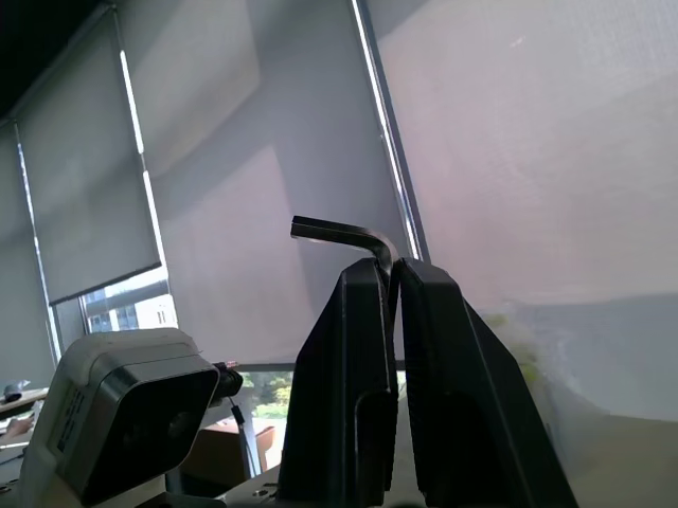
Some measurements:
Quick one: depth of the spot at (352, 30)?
Roughly 92.1 cm.
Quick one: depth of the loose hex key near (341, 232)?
Roughly 10.0 cm.
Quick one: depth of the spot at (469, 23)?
Roughly 75.7 cm.
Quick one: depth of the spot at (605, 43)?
Roughly 62.9 cm.
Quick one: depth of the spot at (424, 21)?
Roughly 81.4 cm.
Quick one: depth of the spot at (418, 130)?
Roughly 85.9 cm.
